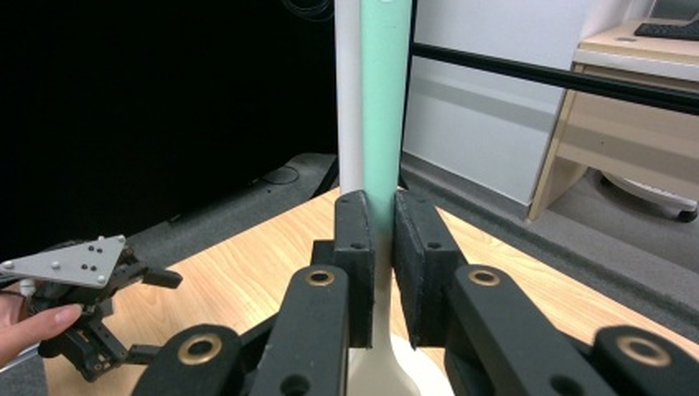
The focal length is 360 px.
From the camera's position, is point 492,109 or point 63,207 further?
point 492,109

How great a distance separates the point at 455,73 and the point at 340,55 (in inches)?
59.89

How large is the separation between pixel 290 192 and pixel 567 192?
4.493ft

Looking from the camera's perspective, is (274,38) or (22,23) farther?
(274,38)

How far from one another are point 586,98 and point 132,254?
1.414 metres

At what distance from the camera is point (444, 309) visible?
0.078 m

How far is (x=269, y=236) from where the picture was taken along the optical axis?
1.981 ft

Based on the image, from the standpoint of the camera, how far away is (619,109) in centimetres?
117.5

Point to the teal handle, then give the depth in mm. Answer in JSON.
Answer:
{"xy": [383, 106], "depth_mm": 86}

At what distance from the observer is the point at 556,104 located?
128.9cm

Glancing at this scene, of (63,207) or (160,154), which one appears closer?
(63,207)

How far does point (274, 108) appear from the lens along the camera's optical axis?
1648mm

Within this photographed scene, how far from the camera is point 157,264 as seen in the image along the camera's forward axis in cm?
136.8

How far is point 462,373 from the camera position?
6.7 centimetres

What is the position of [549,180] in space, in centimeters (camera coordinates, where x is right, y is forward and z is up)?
(83.8, 148.9, 7.0)

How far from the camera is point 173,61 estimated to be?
1256 millimetres

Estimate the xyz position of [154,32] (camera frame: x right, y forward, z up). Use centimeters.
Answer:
(-64.2, 117.4, 54.5)

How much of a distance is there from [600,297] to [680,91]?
65.0 cm
